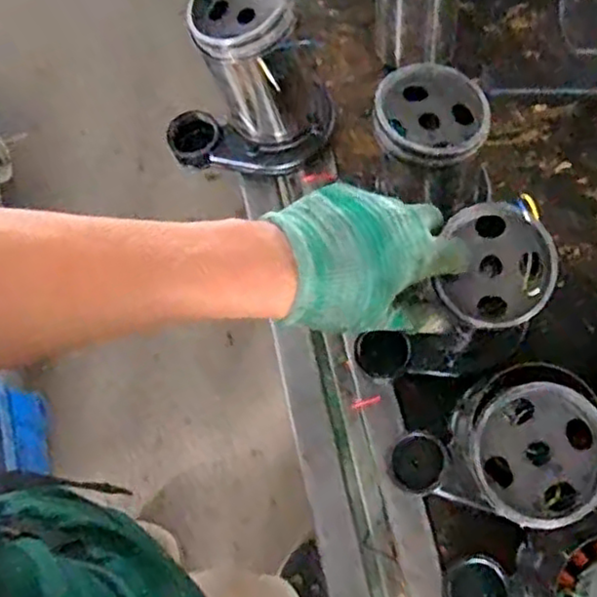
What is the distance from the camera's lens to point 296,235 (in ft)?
1.426

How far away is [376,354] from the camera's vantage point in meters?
0.617

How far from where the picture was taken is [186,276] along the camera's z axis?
39.7cm

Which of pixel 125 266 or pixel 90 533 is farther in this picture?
pixel 90 533

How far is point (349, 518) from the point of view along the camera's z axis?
0.642 meters

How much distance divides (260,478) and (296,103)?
90.2 cm

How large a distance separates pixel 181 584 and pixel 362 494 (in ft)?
0.575

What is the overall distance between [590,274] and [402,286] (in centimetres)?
32.0

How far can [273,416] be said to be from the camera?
1.492m

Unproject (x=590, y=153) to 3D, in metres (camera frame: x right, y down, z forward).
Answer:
(0.314, -0.156, 0.697)

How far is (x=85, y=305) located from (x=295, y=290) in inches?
4.60

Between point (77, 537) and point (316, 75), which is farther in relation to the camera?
point (316, 75)

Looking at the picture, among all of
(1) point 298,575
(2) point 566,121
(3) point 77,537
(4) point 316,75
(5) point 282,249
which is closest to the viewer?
(5) point 282,249

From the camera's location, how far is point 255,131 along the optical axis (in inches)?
28.66

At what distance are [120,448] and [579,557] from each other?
119.3cm

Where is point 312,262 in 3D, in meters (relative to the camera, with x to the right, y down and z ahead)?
(0.010, -0.022, 0.429)

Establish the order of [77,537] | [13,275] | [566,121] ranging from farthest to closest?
[566,121] > [77,537] > [13,275]

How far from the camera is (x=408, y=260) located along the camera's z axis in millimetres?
434

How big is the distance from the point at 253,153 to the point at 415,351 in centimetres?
26.5

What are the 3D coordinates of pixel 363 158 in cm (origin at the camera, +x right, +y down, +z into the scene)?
(7.0, -14.9, 72.4)

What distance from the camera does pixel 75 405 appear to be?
1.542m

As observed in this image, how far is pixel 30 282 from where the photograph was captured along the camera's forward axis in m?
0.371

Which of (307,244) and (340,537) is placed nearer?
(307,244)
